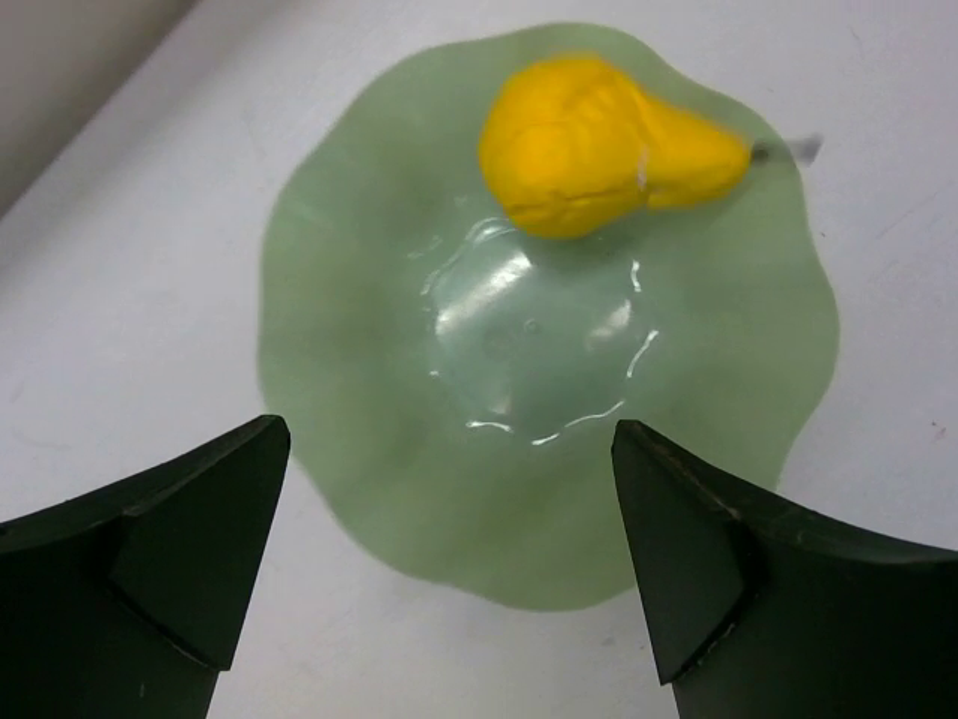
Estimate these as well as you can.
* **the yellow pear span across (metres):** 0.08
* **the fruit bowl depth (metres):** 0.26
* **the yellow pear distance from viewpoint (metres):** 0.20
